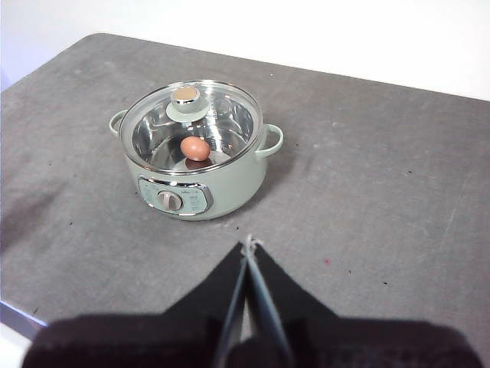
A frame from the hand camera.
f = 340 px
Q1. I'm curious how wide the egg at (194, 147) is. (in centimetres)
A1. 5.2 centimetres.

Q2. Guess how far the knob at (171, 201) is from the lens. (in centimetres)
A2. 52.6 centimetres.

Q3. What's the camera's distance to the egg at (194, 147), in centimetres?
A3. 60.8 centimetres.

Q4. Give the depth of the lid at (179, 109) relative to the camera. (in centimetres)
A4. 53.7 centimetres.

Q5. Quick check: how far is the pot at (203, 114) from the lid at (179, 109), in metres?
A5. 0.037 metres.

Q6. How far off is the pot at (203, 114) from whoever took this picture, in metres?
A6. 0.542 metres.

